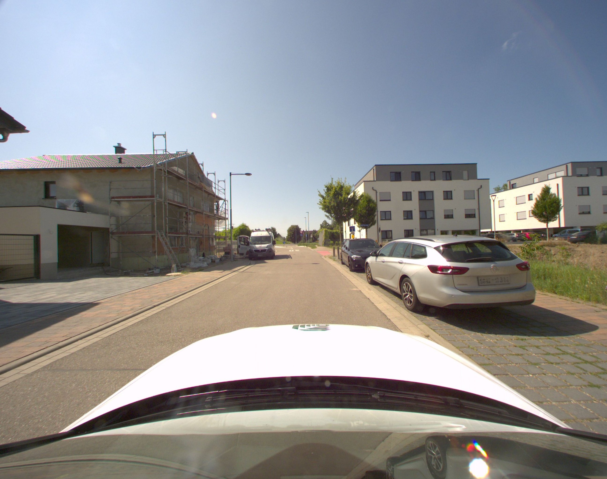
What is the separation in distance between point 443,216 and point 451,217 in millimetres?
1275

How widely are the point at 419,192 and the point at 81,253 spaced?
37367mm

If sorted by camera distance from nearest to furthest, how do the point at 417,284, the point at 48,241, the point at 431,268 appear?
1. the point at 431,268
2. the point at 417,284
3. the point at 48,241

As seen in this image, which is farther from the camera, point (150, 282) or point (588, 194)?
point (588, 194)

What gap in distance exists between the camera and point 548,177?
126 ft

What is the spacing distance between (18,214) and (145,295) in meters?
8.86

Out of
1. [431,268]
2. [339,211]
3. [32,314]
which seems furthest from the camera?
[339,211]

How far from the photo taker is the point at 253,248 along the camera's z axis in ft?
61.3

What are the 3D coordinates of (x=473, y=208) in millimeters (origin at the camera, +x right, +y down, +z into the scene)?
(25066, -4463, 34374)

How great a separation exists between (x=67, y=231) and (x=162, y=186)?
20.8ft

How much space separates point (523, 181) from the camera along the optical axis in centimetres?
4285

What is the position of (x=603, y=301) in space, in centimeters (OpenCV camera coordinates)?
(564, 119, 433)

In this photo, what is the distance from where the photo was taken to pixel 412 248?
4.95 m

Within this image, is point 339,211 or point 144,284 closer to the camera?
point 144,284

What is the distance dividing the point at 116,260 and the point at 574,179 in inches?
2280

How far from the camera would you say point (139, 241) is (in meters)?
13.8

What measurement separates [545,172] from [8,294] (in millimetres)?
60417

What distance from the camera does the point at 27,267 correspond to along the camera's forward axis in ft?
31.9

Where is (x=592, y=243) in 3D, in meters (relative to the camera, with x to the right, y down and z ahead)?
(29.23, 0.52, 23.34)

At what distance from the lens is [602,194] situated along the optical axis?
116 feet

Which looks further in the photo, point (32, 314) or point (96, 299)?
point (96, 299)

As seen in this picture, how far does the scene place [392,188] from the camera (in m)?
33.9

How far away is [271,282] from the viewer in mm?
8177
